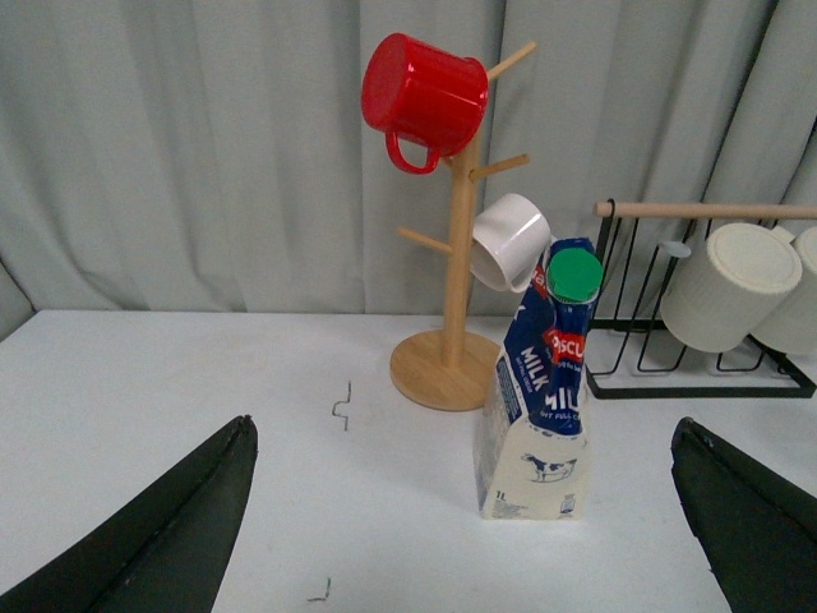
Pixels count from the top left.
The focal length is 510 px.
Suppose someone stood far beyond both objects, looking straight back toward the camera. Which would be farther from them, the wooden mug tree @ column 441, row 367 or the cup @ column 424, row 95?
1: the wooden mug tree
2: the cup

2: the cup

Suppose the green cap @ column 575, row 268 gets towed away from the cup @ column 424, row 95. Which side of the green cap @ column 575, row 268 is at the front, left or right?
1: left
2: right

2: right

If this photo were printed on clear film and viewed from the front, would the green cap @ column 575, row 268 be on the left or right of the cup @ column 424, row 95?
1: left
2: right

2: right

Of the statements the cup @ column 424, row 95 is nearer or the wooden mug tree @ column 441, row 367 is nearer, regarding closeness to the lens, which one holds?
1: the wooden mug tree is nearer
2: the cup is nearer

2: the cup is nearer

If you convert top-origin pixel y to y-up coordinates using y' = height - y, which has the smaller y', the green cap @ column 575, row 268 or the cup @ column 424, row 95?
1: the green cap
2: the cup

1: the green cap

If a lidar swept both from the same distance, which of the cup @ column 424, row 95 or the green cap @ column 575, row 268 would it hit with fewer beams?
1: the cup
2: the green cap

2: the green cap

